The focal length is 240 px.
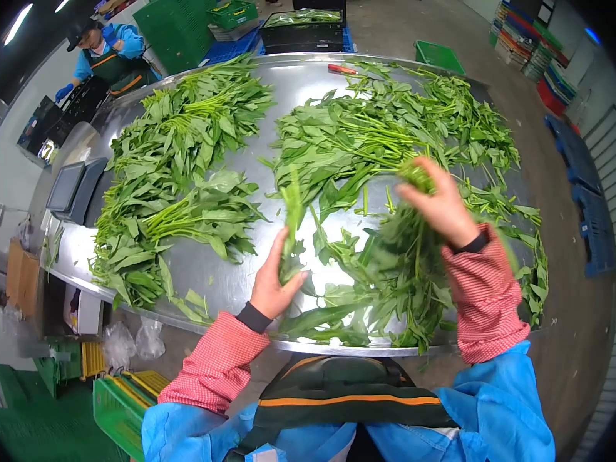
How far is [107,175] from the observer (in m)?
0.790

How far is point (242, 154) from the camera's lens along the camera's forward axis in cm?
69.6

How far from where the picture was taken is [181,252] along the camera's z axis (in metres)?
0.597

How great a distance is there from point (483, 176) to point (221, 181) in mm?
815

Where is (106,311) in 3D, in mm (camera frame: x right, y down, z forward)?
(-1607, 631, 1281)

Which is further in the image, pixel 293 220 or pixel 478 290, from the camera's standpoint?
pixel 293 220

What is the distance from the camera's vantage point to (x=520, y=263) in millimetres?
488

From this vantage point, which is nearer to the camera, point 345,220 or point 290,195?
point 290,195

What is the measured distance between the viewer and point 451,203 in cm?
25.7

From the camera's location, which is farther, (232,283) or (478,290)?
(232,283)

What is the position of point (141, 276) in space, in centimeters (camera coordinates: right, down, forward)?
(-46.9, 12.5, 53.6)

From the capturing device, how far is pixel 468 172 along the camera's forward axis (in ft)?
2.036

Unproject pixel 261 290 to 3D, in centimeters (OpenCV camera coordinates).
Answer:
(-7.1, 9.2, 35.1)

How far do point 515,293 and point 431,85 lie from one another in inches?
32.63

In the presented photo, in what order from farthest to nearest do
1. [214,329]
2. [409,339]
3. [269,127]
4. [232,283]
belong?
1. [269,127]
2. [232,283]
3. [409,339]
4. [214,329]

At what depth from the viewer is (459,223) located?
253mm

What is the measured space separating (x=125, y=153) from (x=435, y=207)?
0.962 metres

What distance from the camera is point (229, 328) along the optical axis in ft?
1.029

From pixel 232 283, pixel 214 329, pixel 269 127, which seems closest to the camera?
pixel 214 329

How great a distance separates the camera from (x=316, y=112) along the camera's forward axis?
662mm

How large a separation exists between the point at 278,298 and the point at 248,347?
0.298 feet

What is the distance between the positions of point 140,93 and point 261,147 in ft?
3.999

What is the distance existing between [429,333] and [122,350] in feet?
6.844
